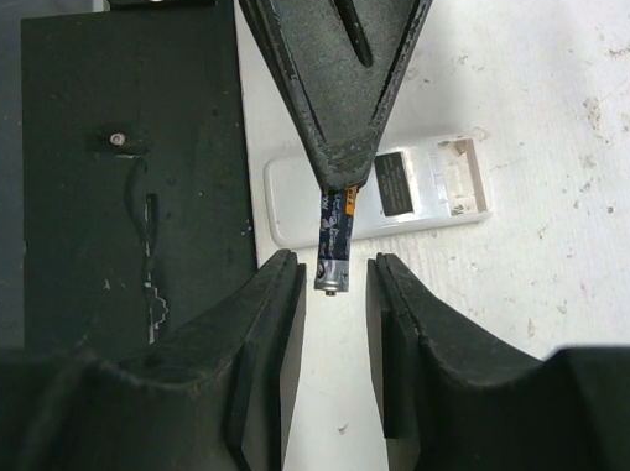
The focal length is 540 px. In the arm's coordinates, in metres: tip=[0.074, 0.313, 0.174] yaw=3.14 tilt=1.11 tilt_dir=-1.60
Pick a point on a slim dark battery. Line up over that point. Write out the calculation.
Slim dark battery: at (336, 199)
Where the gripper would land: (334, 263)
Gap right in the image ≈ 0.001 m
Gap up in the image ≈ 0.017 m
Image right, in the arm's axes = (cos(yaw), sin(yaw)) = (cos(3.14), sin(3.14)) = (-1.000, 0.002)
Image up, in the arm's axes = (-sin(yaw), cos(yaw)) = (-0.002, -1.000)
Move = gap right × image right + gap up × image up = 0.001 × (-1.000, 0.002) + 0.017 × (-0.002, -1.000) = (-0.001, -0.017) m
Goal = tip + move = (0.074, 0.313) + (-0.001, -0.017) = (0.073, 0.296) m
Distance to move = √((-0.001)² + (-0.017)²) = 0.017 m
Already lined up (within 0.02 m)? 0.017 < 0.02, so yes
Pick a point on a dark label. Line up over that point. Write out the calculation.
Dark label: at (390, 174)
Where the gripper would land: (334, 263)
Gap right in the image ≈ 0.038 m
Gap up in the image ≈ 0.069 m
Image right, in the arm's axes = (cos(yaw), sin(yaw)) = (cos(3.14), sin(3.14)) = (-1.000, 0.002)
Image up, in the arm's axes = (-sin(yaw), cos(yaw)) = (-0.002, -1.000)
Move = gap right × image right + gap up × image up = 0.038 × (-1.000, 0.002) + 0.069 × (-0.002, -1.000) = (-0.038, -0.069) m
Goal = tip + move = (0.074, 0.313) + (-0.038, -0.069) = (0.036, 0.244) m
Distance to move = √((-0.038)² + (-0.069)²) = 0.079 m
Already lined up (within 0.02 m)? 0.079 ≥ 0.02, so no
